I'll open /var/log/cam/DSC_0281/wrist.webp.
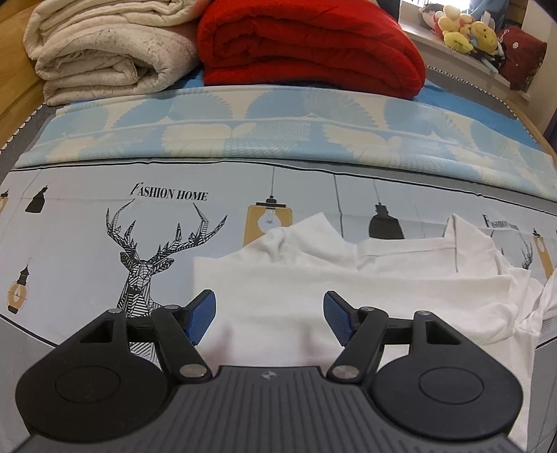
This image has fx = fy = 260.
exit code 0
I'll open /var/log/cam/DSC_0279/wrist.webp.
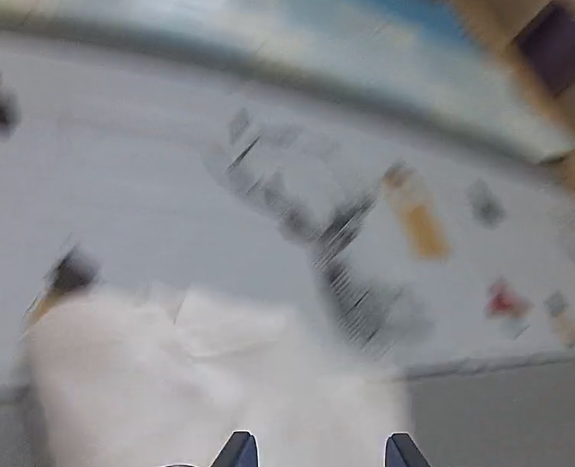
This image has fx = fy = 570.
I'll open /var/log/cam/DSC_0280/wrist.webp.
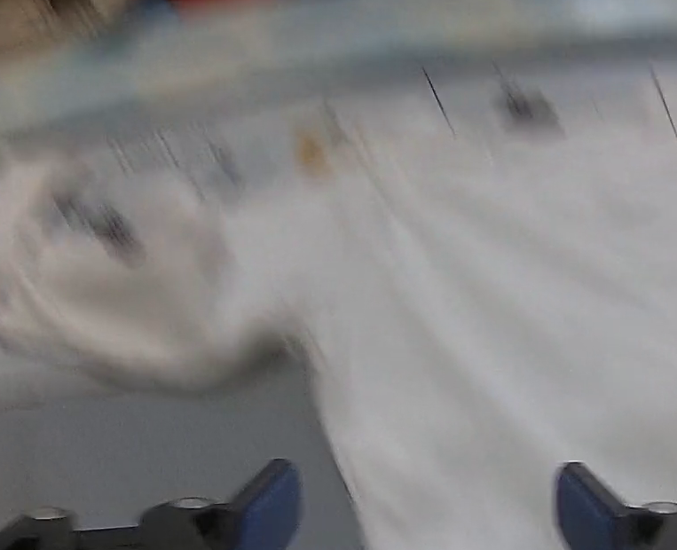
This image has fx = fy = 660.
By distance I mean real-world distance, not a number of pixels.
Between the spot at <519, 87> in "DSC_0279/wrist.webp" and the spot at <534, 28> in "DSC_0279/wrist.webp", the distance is 334 mm.
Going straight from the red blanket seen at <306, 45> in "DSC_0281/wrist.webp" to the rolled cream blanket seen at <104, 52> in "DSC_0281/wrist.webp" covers 500 mm.
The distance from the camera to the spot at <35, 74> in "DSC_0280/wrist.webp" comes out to 785 mm.
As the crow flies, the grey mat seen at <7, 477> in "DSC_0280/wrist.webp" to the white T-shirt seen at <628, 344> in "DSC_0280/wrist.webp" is 370 mm.
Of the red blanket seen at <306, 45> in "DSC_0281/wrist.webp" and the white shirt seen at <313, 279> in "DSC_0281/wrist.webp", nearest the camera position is the white shirt.
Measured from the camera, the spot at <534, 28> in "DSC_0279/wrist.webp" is 1345 mm away.
